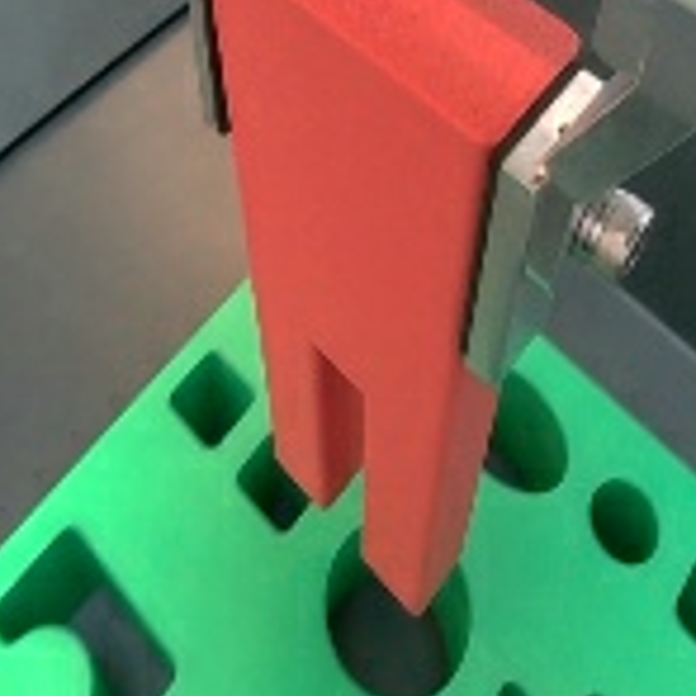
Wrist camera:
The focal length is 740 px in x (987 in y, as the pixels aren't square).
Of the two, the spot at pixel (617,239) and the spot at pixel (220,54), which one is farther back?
spot at pixel (220,54)
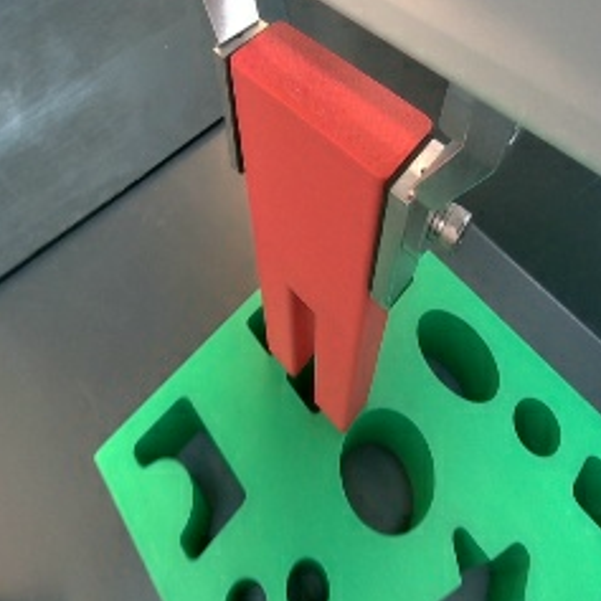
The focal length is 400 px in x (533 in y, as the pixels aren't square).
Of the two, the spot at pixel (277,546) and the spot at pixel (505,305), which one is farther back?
spot at pixel (505,305)
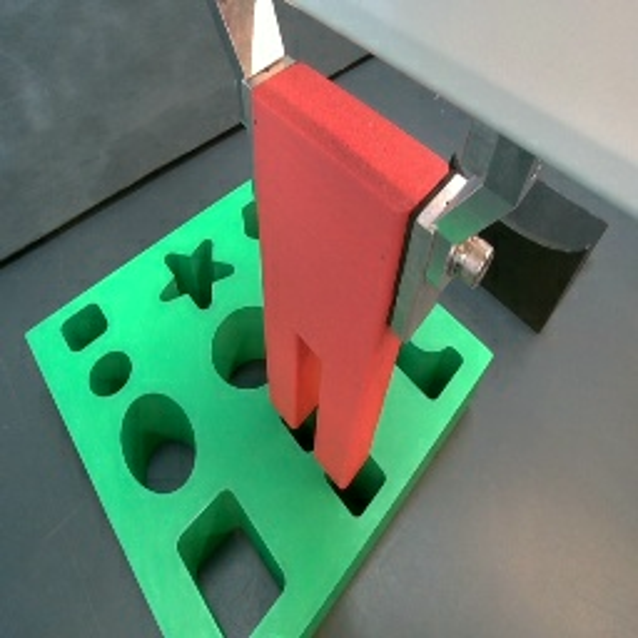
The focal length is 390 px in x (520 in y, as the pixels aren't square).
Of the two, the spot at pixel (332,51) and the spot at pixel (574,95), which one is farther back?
spot at pixel (332,51)
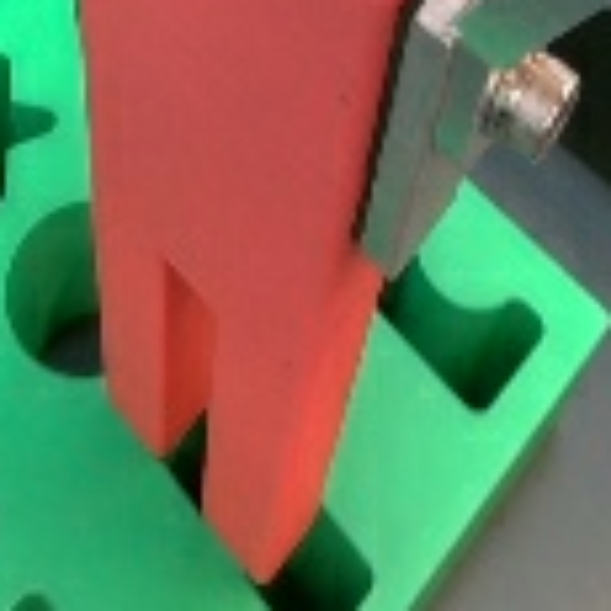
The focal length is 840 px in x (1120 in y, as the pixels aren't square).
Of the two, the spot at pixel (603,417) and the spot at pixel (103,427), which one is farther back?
spot at pixel (603,417)
